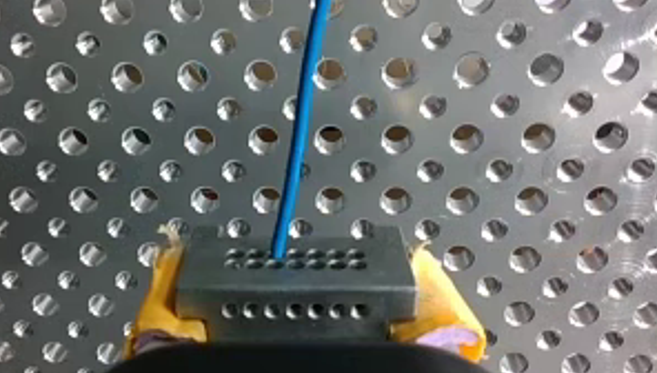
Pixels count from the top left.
[INFO] pixel (103, 94) depth value (mm): 198
[INFO] nearest pick (pixel (74, 3), pixel (516, 336)): pixel (74, 3)
[INFO] estimated depth of pixel (382, 18) (mm): 187
[INFO] pixel (627, 52) depth value (mm): 190
[INFO] distance from pixel (278, 89) to pixel (382, 18) (mm): 36
[INFO] pixel (278, 89) distance from viewpoint (mm): 196
[INFO] pixel (67, 183) depth estimate (mm): 210
